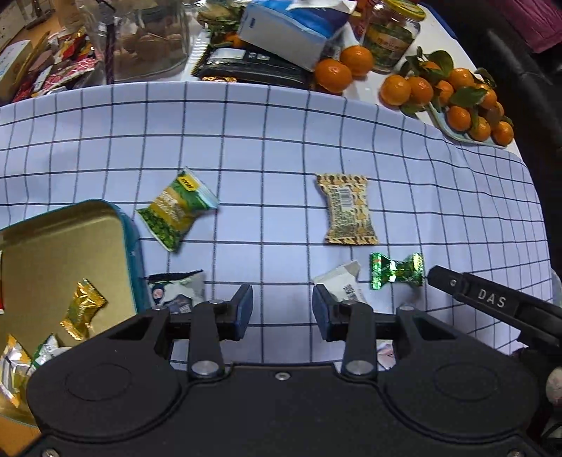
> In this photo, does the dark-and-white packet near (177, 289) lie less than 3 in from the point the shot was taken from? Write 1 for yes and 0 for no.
0
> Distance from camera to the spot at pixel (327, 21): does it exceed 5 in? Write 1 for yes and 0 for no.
1
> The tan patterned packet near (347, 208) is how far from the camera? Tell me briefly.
Close to 9.0 in.
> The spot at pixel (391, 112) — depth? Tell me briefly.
About 10.4 in from the camera.
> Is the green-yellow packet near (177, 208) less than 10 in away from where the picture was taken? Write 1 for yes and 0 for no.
1
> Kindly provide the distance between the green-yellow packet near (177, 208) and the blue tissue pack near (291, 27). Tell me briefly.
It comes to 8.6 in.
